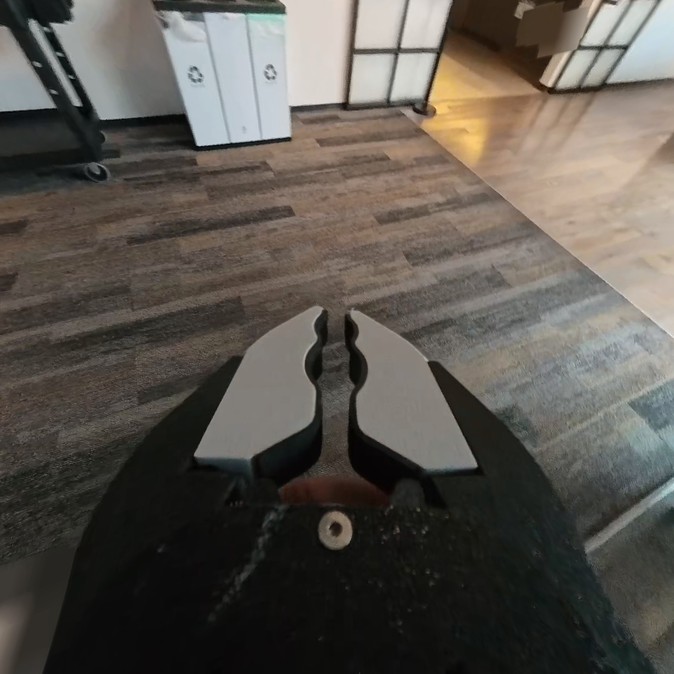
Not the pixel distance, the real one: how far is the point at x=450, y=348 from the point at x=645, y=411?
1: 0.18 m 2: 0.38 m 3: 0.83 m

3

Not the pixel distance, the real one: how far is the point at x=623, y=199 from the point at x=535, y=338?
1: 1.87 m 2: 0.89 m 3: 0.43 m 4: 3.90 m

1

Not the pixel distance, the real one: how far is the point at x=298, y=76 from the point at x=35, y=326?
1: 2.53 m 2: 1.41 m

1

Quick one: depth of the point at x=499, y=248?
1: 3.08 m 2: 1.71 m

2

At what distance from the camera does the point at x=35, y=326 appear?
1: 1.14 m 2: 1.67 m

1

